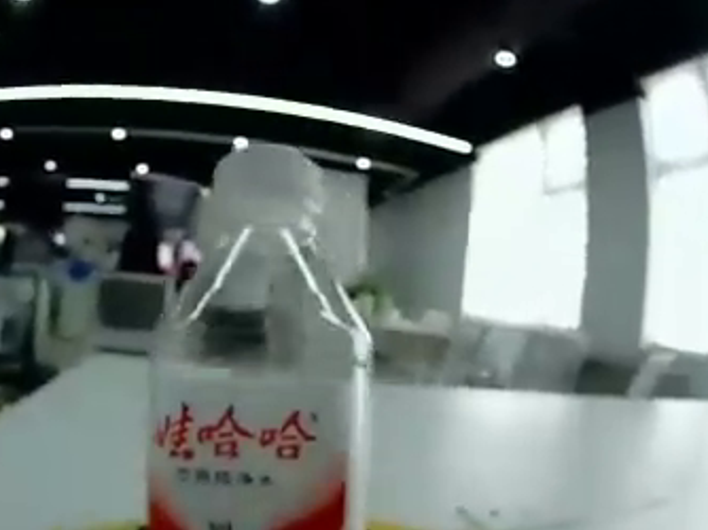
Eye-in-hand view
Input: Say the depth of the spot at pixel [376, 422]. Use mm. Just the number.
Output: 602
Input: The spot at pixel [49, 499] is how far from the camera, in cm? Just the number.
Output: 22.5
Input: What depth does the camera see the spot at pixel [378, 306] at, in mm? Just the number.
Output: 3335
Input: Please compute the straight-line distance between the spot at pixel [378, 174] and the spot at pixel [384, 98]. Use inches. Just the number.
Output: 79.7
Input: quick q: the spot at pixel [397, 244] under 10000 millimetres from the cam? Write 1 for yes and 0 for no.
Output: 1
